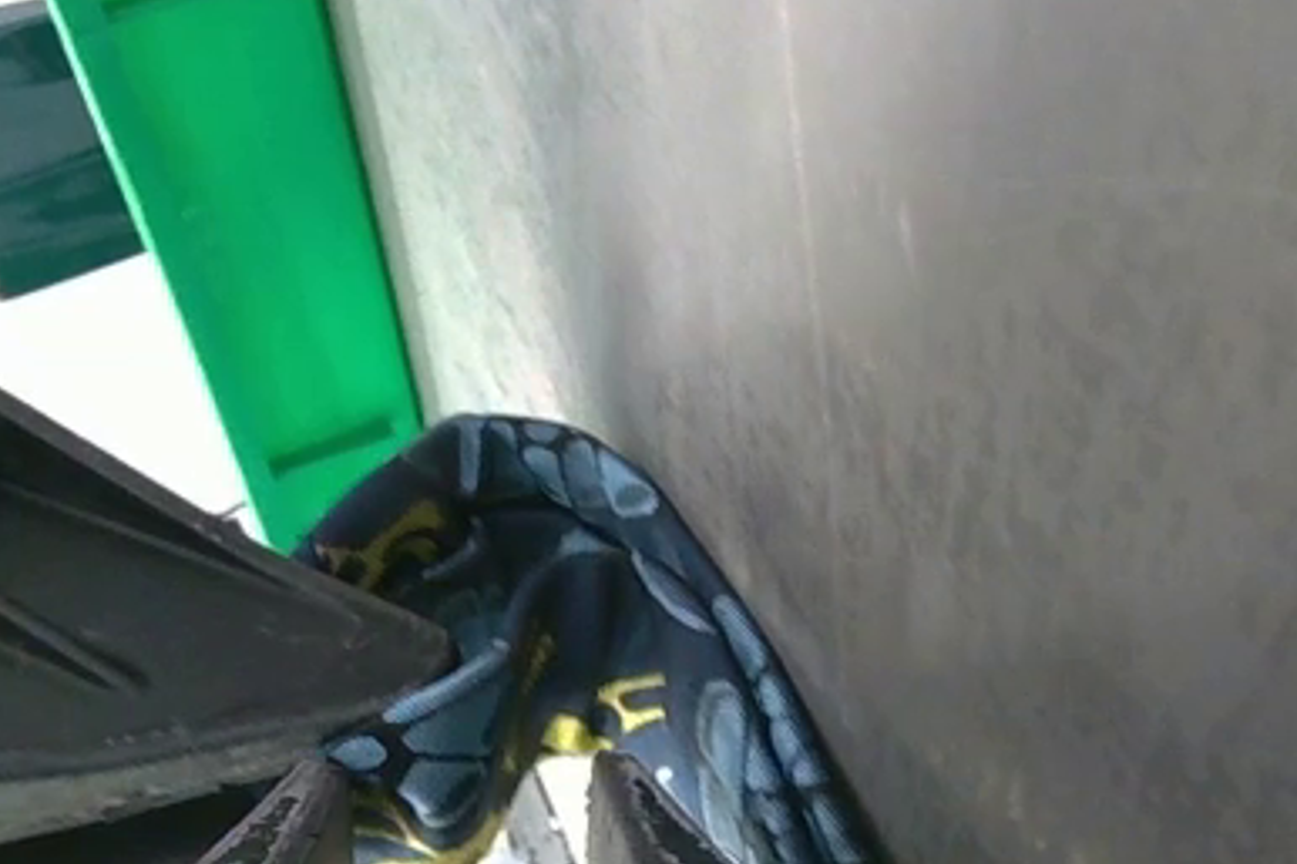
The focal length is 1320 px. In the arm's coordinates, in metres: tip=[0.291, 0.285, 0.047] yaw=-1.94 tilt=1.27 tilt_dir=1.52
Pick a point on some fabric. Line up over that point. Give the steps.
Fabric: at (606, 637)
Spot straight below the gripper: (470, 778)
Offset right in the picture ≈ -0.014 m, after correcting for the viewing angle (in raw pixels, the point is right of the landing spot)
Offset up in the picture ≈ -0.006 m, after correcting for the viewing angle (in raw pixels, the point is above the landing spot)
Picture right, in the arm's axes = (cos(yaw), sin(yaw)) = (cos(-1.94), sin(-1.94)) = (-0.361, -0.933)
Picture up, in the arm's axes = (-sin(yaw), cos(yaw)) = (0.933, -0.361)
Move = offset right × picture right + offset up × picture up = -0.014 × (-0.361, -0.933) + (-0.006) × (0.933, -0.361) = (-0.001, 0.015) m
Target = tip + move = (0.291, 0.285) + (-0.001, 0.015) = (0.290, 0.300) m
Length of the move = √((-0.001)² + 0.015²) = 0.015 m
Lined up before the move (within 0.02 m)? 0.015 < 0.02, so yes
